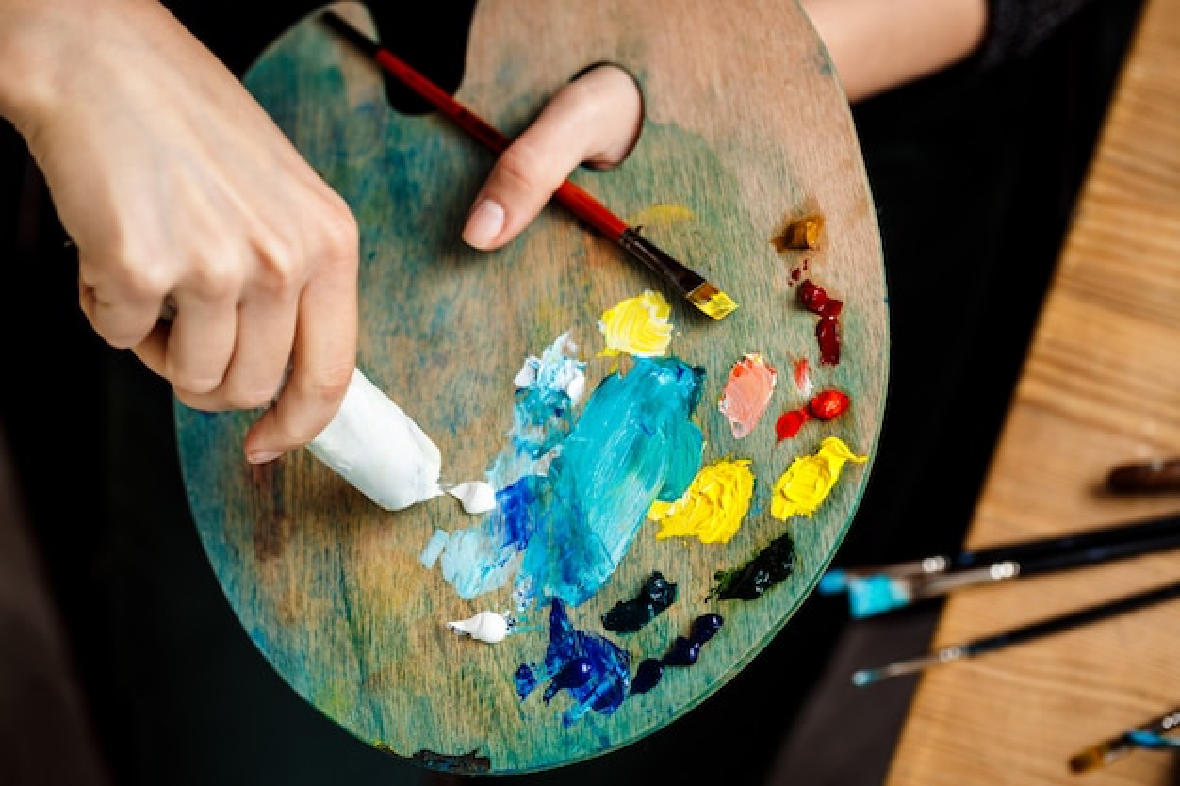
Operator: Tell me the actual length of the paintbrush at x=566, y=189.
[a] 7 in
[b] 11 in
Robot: [a] 7 in
